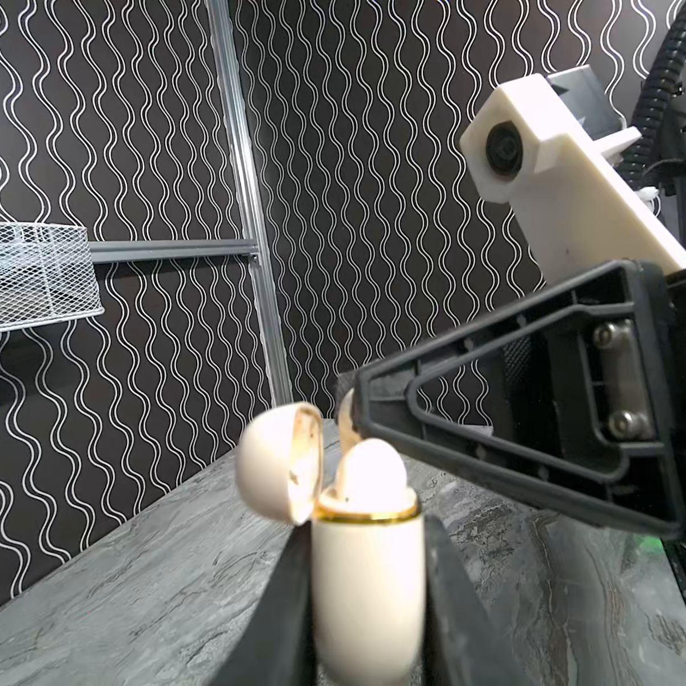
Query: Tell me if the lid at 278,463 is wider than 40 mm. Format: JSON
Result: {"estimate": false}
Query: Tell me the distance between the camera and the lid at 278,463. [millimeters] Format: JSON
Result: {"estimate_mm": 70}
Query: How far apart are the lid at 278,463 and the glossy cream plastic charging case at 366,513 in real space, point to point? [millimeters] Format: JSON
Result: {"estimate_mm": 18}
